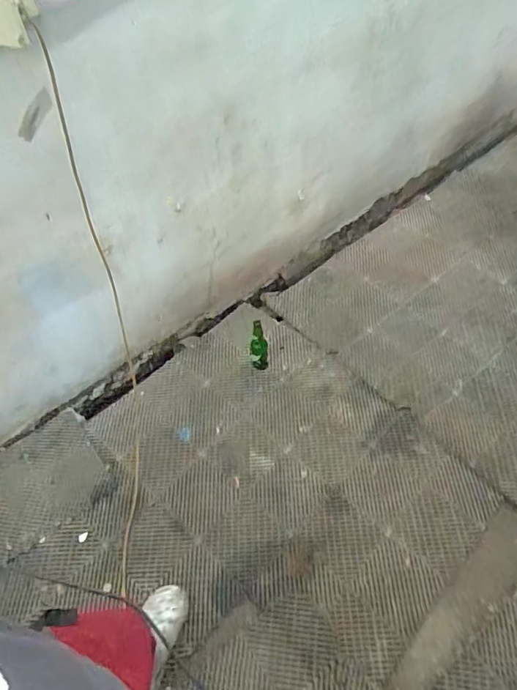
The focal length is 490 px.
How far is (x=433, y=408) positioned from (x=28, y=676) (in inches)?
59.16

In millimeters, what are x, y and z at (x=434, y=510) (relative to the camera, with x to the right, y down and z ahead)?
(522, 491, 1460)

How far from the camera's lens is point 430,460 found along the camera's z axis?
5.030 ft

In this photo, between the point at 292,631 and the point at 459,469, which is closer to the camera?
the point at 292,631

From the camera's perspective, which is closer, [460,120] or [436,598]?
[436,598]

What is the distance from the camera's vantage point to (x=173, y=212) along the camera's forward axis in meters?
1.57

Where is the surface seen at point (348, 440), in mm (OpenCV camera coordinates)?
(290, 309, 1595)

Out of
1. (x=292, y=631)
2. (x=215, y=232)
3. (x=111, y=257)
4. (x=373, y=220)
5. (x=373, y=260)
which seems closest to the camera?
(x=292, y=631)

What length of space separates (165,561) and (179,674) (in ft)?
0.93

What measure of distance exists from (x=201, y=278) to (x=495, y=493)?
1.20 meters

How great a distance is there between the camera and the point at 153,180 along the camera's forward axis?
147.1cm

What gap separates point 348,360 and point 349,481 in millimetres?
415

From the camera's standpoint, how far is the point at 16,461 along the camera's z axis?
163.4 centimetres

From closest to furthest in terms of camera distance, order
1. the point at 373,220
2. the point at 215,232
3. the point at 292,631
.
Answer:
the point at 292,631
the point at 215,232
the point at 373,220

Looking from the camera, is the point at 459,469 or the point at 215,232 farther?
the point at 215,232

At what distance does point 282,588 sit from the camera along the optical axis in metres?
1.35

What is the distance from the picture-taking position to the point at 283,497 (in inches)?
59.36

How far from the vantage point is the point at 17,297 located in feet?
4.67

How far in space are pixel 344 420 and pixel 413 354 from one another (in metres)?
0.37

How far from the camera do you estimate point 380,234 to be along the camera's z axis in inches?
89.55

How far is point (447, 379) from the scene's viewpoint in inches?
67.95

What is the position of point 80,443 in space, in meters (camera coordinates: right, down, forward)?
(-0.598, 0.332, 1.659)

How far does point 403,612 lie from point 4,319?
1396mm
